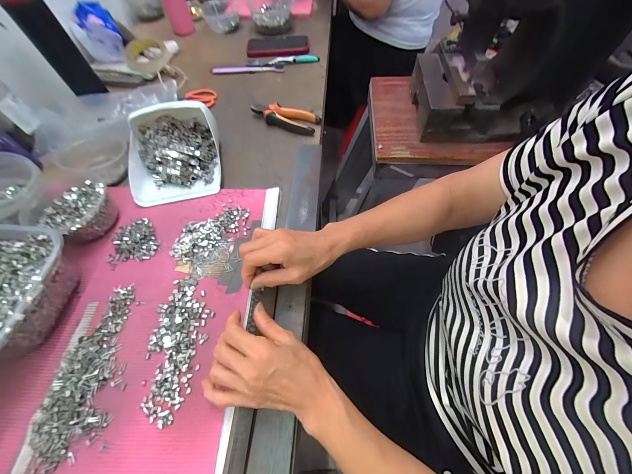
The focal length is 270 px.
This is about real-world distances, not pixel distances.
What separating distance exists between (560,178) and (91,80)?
0.843 metres

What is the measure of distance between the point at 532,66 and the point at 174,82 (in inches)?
28.21

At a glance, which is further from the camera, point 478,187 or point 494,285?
point 478,187

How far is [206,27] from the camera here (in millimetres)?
814

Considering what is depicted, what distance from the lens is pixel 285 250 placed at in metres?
0.314

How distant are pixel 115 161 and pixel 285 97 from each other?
441 millimetres

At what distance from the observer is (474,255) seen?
0.993 feet

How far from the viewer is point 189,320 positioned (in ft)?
1.171

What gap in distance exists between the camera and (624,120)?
7.72 inches

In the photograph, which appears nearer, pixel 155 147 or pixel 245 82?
pixel 155 147

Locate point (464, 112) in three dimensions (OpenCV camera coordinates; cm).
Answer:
(28.9, -24.1, 52.3)

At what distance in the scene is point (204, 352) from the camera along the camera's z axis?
1.108 feet

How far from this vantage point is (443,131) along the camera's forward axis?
0.553 metres

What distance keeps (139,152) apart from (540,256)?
60.0 centimetres

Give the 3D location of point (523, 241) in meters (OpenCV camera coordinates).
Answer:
(0.192, 0.004, 0.250)

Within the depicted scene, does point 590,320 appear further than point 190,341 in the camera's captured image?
No

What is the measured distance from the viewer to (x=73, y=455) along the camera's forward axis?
28.9 centimetres

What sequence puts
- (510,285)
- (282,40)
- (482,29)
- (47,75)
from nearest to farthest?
(510,285) < (482,29) < (47,75) < (282,40)

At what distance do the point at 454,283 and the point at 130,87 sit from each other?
86.8 centimetres

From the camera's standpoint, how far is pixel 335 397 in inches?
10.87

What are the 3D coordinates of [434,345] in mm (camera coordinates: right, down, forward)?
(179, 163, 406)

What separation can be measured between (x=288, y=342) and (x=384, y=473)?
148 mm

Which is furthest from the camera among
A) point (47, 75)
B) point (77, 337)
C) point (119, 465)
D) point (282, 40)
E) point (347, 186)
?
point (347, 186)
